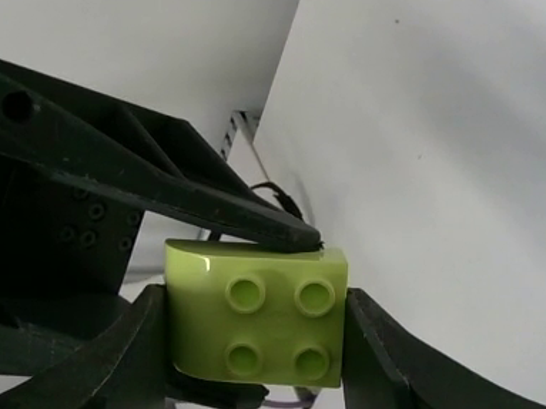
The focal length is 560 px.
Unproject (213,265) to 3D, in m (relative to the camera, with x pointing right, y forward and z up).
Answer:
(-0.014, 0.133, -0.015)

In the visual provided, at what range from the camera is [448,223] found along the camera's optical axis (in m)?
0.446

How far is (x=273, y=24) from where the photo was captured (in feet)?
2.599

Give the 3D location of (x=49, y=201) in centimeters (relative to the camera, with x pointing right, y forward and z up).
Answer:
(-7.0, 17.5, 0.1)

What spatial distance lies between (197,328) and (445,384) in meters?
0.068

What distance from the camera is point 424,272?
472mm

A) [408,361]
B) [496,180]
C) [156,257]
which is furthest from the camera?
[156,257]

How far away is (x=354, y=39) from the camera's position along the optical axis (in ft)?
1.870

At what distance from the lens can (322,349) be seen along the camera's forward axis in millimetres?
131

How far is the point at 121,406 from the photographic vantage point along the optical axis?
0.082m

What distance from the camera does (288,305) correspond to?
0.132m

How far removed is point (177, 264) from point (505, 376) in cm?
33.5

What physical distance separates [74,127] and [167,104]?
711 mm

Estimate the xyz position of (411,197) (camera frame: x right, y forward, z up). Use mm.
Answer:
(120, 489, 6)

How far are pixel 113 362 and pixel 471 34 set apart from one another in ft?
1.342

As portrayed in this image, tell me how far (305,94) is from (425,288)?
290mm

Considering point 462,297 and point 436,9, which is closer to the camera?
point 462,297

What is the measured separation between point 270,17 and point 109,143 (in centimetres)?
68.8

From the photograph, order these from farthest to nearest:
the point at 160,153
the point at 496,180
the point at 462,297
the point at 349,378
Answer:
the point at 462,297 → the point at 496,180 → the point at 160,153 → the point at 349,378

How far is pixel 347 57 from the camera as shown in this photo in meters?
0.584

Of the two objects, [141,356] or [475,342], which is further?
[475,342]

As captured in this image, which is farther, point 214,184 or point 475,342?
point 475,342

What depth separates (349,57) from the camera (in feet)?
1.896
